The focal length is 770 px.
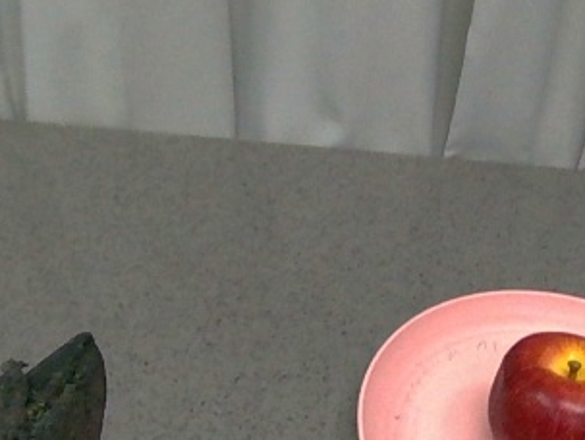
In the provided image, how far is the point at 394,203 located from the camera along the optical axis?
0.66 metres

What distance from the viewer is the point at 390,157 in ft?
2.39

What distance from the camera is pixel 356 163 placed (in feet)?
2.35

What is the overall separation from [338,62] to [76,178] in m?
0.26

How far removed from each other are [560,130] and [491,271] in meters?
0.20

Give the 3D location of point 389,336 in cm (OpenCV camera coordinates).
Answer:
(6.5, 7.8, 51.3)

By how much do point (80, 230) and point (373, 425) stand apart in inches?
12.22

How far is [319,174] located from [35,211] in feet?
0.80

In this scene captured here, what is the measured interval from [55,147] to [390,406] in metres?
0.44

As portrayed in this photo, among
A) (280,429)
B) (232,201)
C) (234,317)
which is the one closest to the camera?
(280,429)

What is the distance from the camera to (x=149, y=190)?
67.4cm

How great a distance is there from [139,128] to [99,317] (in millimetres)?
286

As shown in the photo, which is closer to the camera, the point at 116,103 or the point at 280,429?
the point at 280,429

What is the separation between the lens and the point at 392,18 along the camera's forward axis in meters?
0.67

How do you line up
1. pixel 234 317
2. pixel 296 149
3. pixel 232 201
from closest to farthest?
pixel 234 317, pixel 232 201, pixel 296 149

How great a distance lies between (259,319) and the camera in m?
0.53

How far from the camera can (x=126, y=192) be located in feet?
2.20

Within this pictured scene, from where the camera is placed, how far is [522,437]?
373mm

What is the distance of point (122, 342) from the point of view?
0.51m

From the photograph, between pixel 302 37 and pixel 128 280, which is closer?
pixel 128 280

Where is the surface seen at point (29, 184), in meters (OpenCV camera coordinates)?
(-0.227, -0.031, 0.684)

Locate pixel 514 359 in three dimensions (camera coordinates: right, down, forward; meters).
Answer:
(0.115, 0.073, 0.393)
